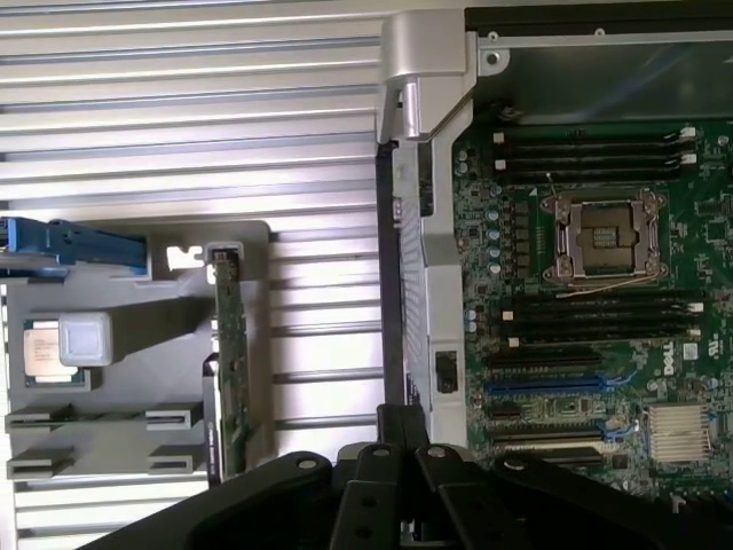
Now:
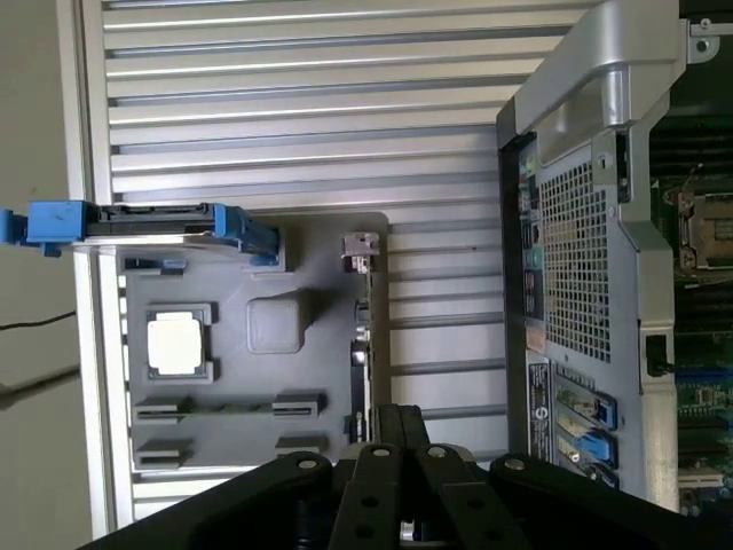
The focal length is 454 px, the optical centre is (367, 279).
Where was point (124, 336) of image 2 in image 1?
[6, 344]
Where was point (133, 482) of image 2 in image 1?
[16, 491]
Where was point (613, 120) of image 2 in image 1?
[411, 133]
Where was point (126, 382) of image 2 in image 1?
[8, 390]
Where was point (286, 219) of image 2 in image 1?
[162, 228]
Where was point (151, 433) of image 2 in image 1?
[30, 442]
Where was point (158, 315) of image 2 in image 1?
[35, 324]
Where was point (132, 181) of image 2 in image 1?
[14, 189]
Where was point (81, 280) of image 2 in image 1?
out of view
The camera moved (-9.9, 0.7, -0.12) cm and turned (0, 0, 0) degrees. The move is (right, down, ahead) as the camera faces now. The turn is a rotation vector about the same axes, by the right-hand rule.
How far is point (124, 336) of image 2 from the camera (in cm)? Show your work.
Match in image 1: (6, 344)
Lens distortion: small
Corrected for the turn = (6, 344) rotated by (0, 0, 0) degrees = (6, 344)
Disparity in x = 6 - 124 = -118 px
Pixels from centre = 6 - 367 = -361 px
Depth = (focal length * move right - pixels from centre * move ahead) / disparity = (454 * (-9.9) - (-361) * (-0.12)) / (-118) = (-4494.6 - 43.32) / (-118) = -4537.92 / (-118) = 38.5 cm
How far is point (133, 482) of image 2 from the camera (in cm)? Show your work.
Match in image 1: (16, 491)
Lens distortion: small
Corrected for the turn = (16, 491) rotated by (0, 0, 0) degrees = (16, 491)
Disparity in x = 16 - 133 = -117 px
Pixels from centre = 16 - 367 = -351 px
Depth = (focal length * move right - pixels from centre * move ahead) / disparity = (454 * (-9.9) - (-351) * (-0.12)) / (-117) = (-4494.6 - 42.12) / (-117) = -4536.72 / (-117) = 38.8 cm
